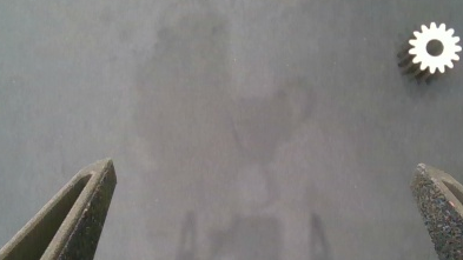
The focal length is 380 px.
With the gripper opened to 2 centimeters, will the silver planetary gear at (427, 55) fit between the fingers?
no
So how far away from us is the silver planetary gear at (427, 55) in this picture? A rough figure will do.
31 centimeters
